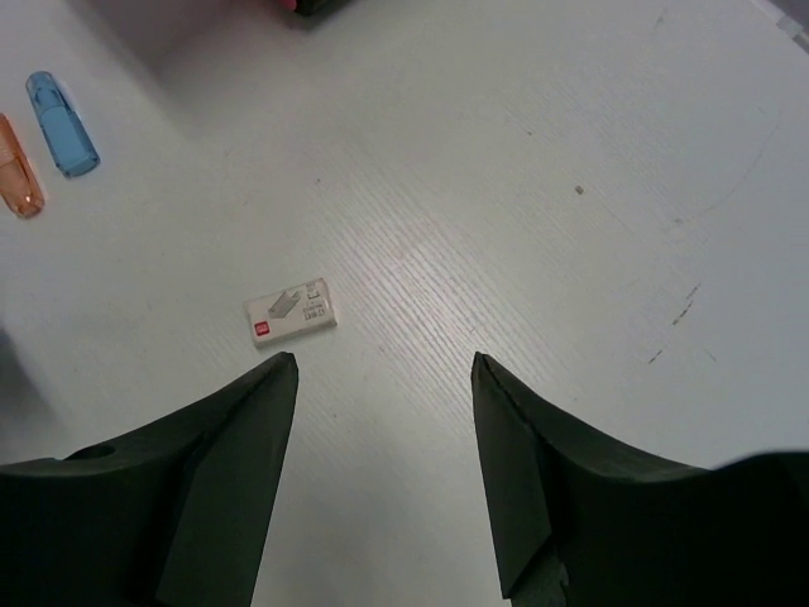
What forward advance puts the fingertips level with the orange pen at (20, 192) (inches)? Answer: Around 7.7 in
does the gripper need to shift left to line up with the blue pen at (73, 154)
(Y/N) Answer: Y
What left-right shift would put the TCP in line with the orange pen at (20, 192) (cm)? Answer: Left by 26.2 cm
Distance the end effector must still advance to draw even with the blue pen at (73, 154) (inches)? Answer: Around 8.6 in
